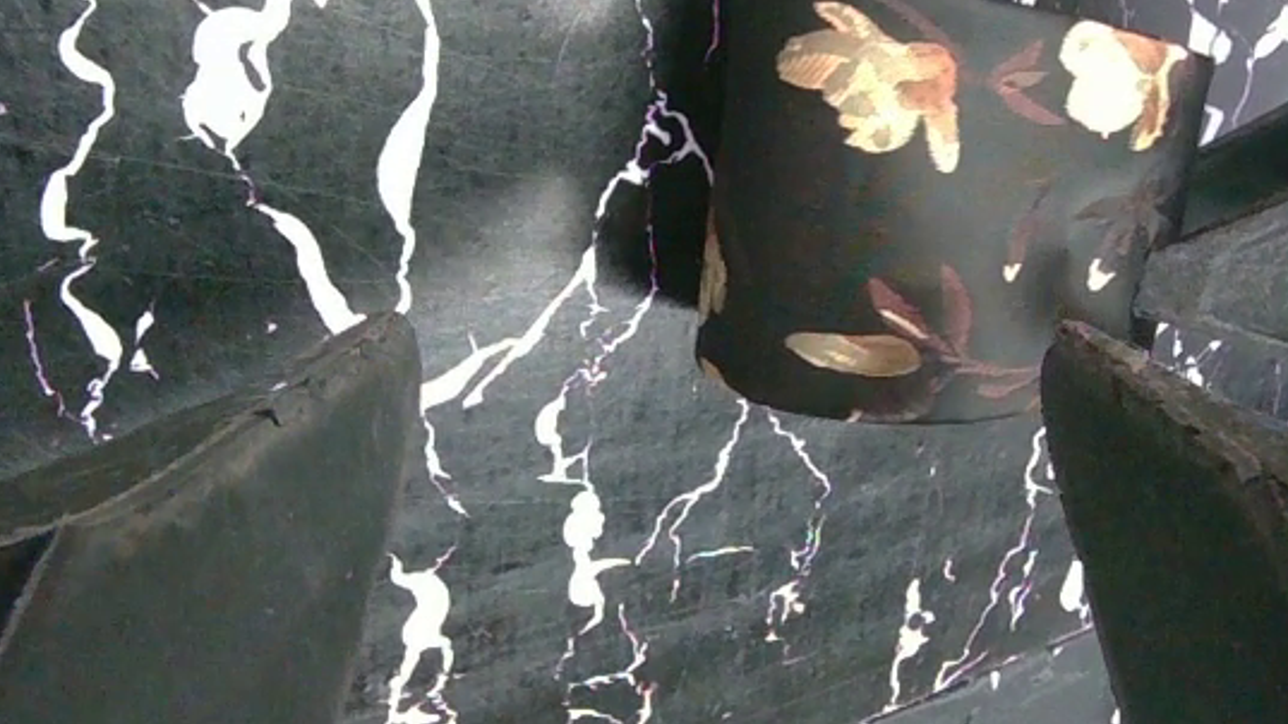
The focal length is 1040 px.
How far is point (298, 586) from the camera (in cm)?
10.9
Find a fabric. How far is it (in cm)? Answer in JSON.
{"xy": [955, 133], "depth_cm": 15.5}
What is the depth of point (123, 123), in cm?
14.5
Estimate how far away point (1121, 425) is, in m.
0.118
